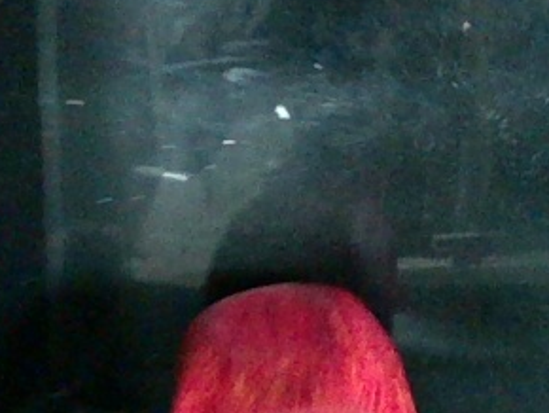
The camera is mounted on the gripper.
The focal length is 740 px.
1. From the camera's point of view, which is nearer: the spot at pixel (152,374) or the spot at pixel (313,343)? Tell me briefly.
The spot at pixel (313,343) is nearer.
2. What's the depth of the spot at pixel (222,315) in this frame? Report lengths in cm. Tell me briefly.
I'd say 20.8 centimetres.
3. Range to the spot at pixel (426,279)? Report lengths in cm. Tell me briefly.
About 21.8 centimetres.
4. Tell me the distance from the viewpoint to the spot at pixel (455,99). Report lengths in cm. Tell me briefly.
Close to 19.4 centimetres.
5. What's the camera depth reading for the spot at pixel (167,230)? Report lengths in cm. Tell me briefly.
The depth is 22.0 centimetres.
